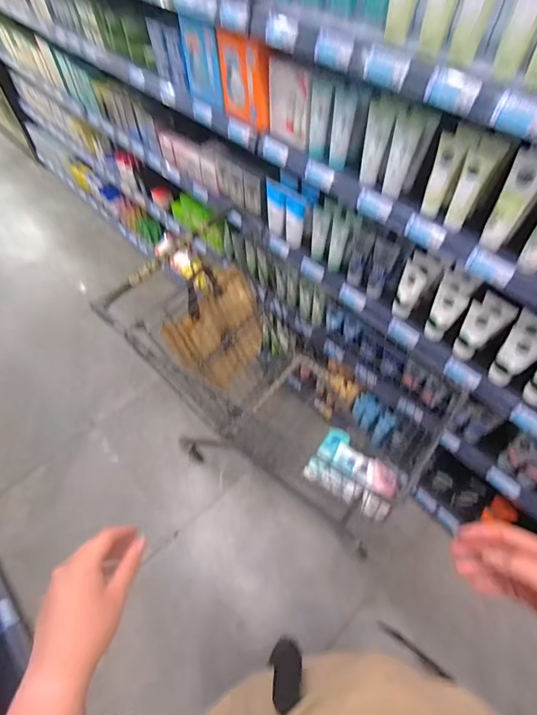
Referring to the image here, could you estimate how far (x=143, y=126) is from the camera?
146.8cm

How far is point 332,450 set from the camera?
1.079 metres

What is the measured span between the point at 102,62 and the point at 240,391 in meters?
1.238

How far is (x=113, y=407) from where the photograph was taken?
5.712 feet

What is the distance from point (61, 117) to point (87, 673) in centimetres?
249.9

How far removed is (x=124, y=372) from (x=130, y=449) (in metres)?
0.369

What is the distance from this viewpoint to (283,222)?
1.177 m

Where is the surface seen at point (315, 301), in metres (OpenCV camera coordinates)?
(0.159, -0.190, 1.319)

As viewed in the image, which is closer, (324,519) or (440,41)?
(440,41)

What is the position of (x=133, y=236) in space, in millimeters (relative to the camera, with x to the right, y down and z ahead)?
(-742, -667, 2140)

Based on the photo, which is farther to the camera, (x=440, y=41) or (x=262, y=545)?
(x=262, y=545)

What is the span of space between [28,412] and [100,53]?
145.6 cm

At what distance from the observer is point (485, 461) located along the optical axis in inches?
42.94

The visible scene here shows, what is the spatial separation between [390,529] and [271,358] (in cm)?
81.2

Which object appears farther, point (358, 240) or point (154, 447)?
point (154, 447)

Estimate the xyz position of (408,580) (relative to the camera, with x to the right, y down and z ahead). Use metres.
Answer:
(0.478, 0.761, 1.331)

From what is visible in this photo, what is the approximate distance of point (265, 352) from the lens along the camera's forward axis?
5.680 ft

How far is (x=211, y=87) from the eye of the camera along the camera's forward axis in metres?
1.035

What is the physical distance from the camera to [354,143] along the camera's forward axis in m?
0.868

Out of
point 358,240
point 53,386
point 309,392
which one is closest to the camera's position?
point 358,240

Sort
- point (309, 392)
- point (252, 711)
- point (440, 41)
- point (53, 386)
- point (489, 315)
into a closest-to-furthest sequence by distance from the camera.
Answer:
point (252, 711), point (440, 41), point (489, 315), point (309, 392), point (53, 386)

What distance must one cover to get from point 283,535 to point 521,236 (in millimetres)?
1195

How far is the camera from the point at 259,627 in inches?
50.77
